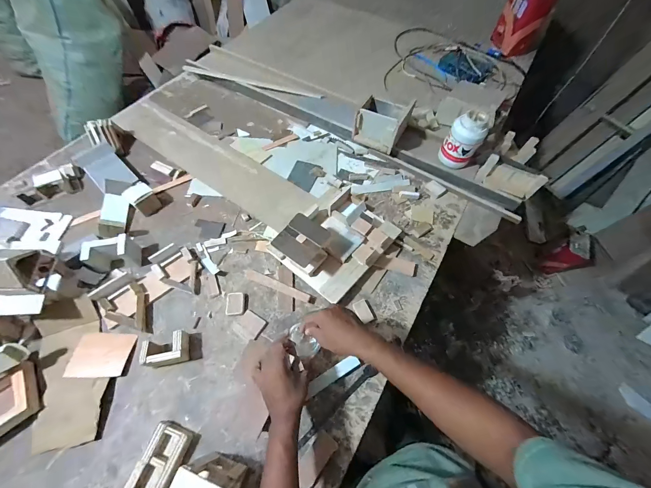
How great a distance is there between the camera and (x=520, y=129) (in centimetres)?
195.3

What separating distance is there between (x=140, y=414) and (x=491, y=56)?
181.2 cm

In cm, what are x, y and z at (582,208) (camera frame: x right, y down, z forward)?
(178.5, -24.5, 194.8)

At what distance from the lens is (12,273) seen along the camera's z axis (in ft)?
1.77

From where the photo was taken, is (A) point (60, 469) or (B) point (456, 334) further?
(B) point (456, 334)

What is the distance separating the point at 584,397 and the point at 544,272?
2.125 ft

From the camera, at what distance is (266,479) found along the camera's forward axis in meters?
0.41

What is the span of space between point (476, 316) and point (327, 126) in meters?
1.26

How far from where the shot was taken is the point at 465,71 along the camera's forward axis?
3.875ft

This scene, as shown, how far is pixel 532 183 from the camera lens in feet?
2.64

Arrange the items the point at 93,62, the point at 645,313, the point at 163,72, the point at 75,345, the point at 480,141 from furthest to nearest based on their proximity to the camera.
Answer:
the point at 163,72 > the point at 93,62 > the point at 645,313 > the point at 480,141 > the point at 75,345

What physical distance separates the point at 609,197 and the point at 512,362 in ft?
4.45

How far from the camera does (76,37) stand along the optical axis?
1771mm

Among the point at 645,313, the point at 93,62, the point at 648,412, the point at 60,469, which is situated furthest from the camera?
the point at 93,62

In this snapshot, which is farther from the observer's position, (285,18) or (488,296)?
(285,18)

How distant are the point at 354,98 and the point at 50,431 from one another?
213.8 centimetres

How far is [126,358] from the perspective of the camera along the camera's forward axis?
0.62 metres

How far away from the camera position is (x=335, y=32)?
178.7 centimetres

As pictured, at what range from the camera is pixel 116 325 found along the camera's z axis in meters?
0.65

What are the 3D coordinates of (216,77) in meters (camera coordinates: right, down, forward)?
(-0.440, -0.671, 1.131)

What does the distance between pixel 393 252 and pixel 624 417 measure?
1612 millimetres

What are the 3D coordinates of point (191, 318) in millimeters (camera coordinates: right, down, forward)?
(-322, 180, 676)

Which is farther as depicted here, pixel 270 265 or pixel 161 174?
pixel 161 174
